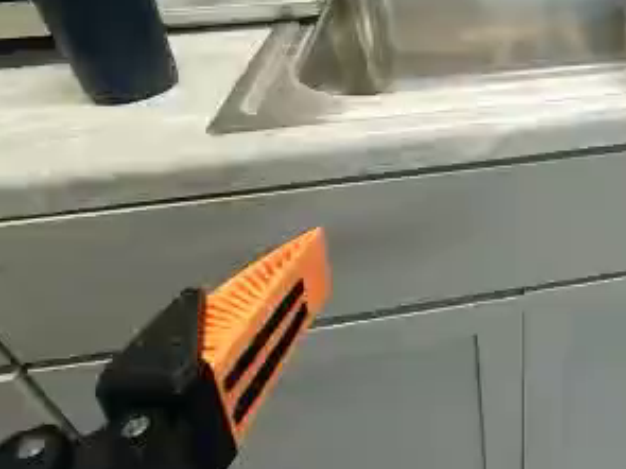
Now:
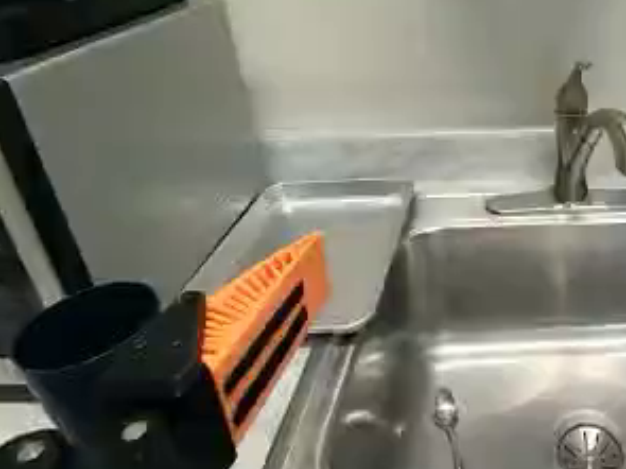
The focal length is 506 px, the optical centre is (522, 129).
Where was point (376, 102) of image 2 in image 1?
out of view
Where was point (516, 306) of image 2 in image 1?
[464, 54]
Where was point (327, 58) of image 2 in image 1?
out of view
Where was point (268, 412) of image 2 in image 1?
[236, 55]
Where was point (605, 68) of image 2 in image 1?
out of view
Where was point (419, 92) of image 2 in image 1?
out of view
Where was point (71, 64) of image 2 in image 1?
out of view
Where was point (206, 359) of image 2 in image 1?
on the gripper
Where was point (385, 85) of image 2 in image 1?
out of view
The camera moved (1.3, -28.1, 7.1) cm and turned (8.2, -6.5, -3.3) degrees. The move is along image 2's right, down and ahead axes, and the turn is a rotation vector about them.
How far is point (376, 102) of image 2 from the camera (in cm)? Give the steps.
Same point in image 1: out of view, so can't triangulate
Depth ≈ 82.3 cm
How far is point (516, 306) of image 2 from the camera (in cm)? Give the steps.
Same point in image 1: (464, 54)
Lens distortion: small
Corrected for the turn = (464, 54) rotated by (-8.2, 6.5, 3.3) degrees = (524, 126)
Parallax in y = 126 − 306 = -180 px
Pixels from centre = 126 − 129 = -3 px
Depth = (focal length × move down − pixels from centre × move ahead) / parallax = (506 × (-28.1) − (-3) × 7.1) / (-180) = (-14218.6 − (-21.3)) / (-180) = -14197.3 / (-180) = 78.9 cm
